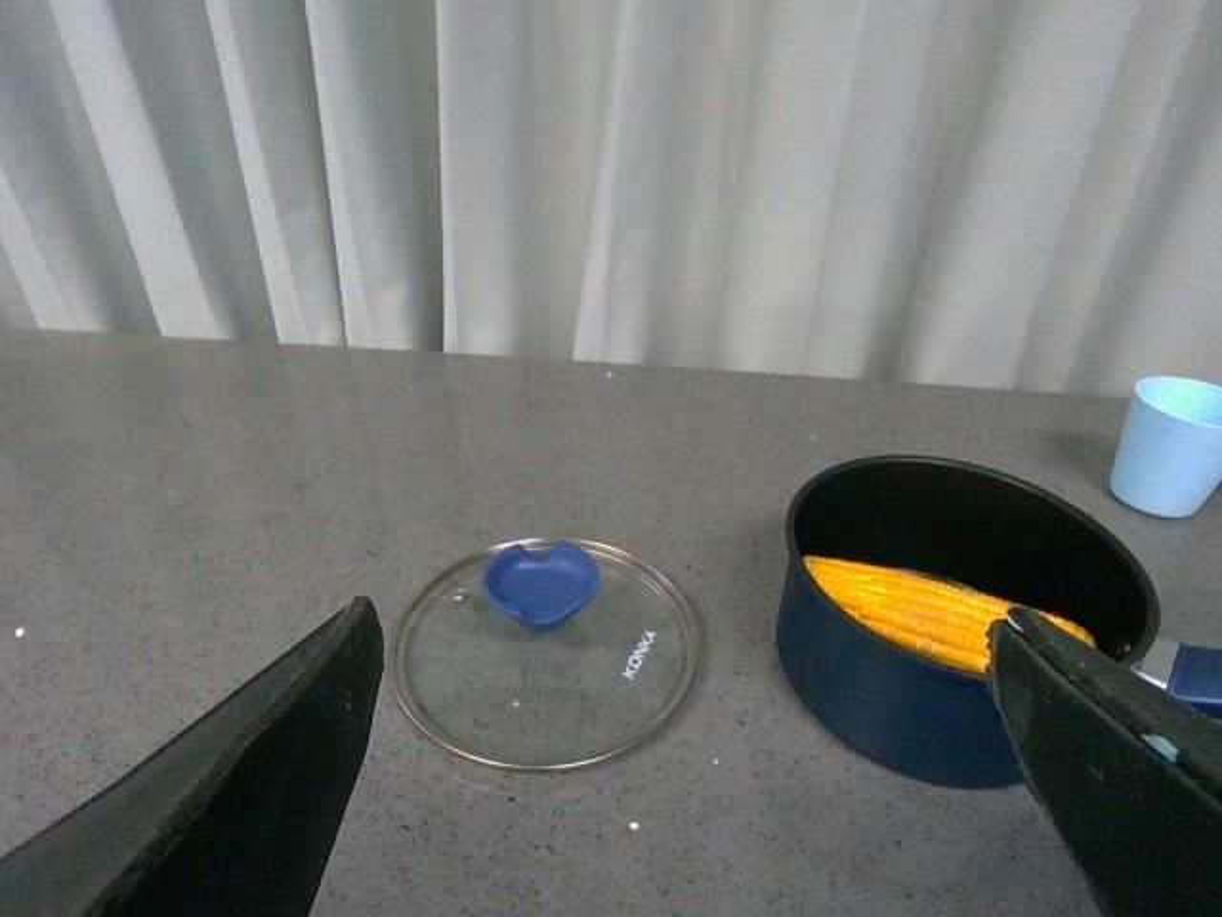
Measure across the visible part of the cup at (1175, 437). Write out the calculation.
Actual size ~ 10.6 cm
Edges: (1156, 515), (1190, 378)
Apparent size = sqrt((1190 - 1156)**2 + (515 - 378)**2) = 141 px
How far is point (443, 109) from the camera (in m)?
0.602
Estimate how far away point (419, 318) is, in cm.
73.9
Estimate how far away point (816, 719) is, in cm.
38.6
